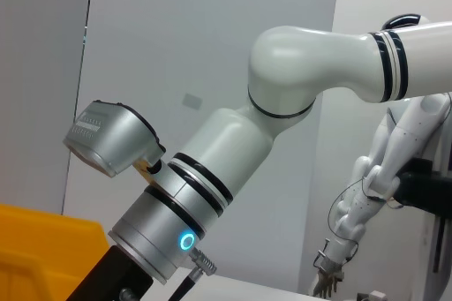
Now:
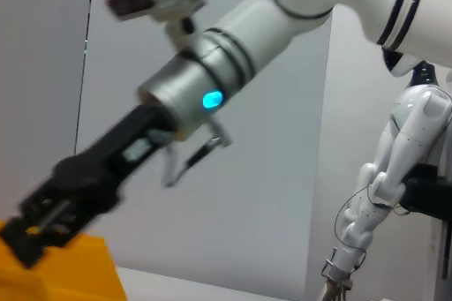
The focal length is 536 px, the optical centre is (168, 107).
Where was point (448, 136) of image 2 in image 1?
[444, 131]
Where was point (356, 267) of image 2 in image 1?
[348, 259]
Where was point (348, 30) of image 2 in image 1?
[348, 22]
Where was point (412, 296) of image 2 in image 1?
[403, 288]
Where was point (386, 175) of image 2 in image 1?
[381, 168]
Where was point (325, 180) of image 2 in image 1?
[320, 172]
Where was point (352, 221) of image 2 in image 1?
[346, 214]
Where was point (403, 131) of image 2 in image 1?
[399, 126]
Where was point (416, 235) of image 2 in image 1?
[408, 228]
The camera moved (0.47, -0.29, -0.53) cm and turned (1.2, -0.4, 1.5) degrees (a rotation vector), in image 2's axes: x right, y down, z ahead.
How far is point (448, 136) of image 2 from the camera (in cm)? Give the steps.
Match in image 1: (444, 131)
Lens distortion: small
Without the rotation = (444, 131) rotated by (-1.2, 0.4, -1.5) degrees = (450, 135)
Parallax in x = 450 - 448 = 2 px, too small to triangulate
Depth ≈ 191.4 cm
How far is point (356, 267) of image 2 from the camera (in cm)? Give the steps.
Match in image 1: (348, 259)
Lens distortion: small
Without the rotation = (348, 259) rotated by (-1.2, 0.4, -1.5) degrees = (357, 267)
Parallax in x = 357 - 356 = 1 px, too small to triangulate
Depth ≈ 196.7 cm
